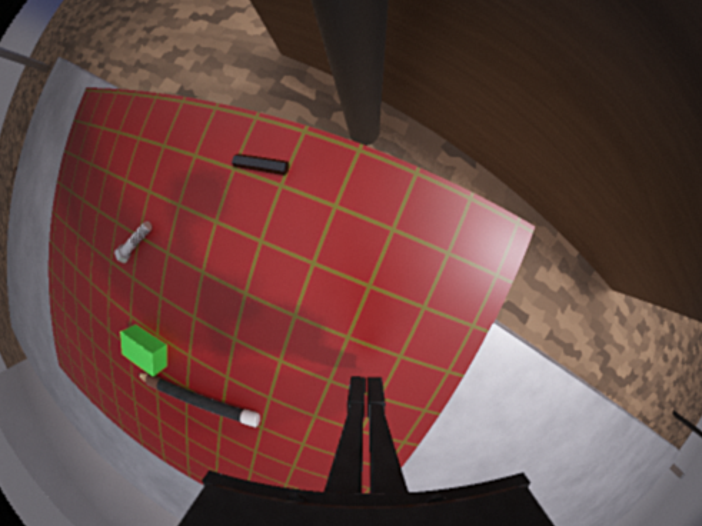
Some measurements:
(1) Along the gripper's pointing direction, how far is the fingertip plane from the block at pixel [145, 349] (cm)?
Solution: 0.8 cm
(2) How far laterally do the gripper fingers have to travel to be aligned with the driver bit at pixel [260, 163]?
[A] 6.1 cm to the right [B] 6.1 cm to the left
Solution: [B]
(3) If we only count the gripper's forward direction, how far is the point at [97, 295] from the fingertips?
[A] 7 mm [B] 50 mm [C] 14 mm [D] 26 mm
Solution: [D]
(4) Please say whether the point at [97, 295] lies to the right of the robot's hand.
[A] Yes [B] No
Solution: [B]
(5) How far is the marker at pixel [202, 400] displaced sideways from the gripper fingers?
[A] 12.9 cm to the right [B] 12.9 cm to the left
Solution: [B]
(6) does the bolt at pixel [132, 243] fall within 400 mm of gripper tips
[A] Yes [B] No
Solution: [A]
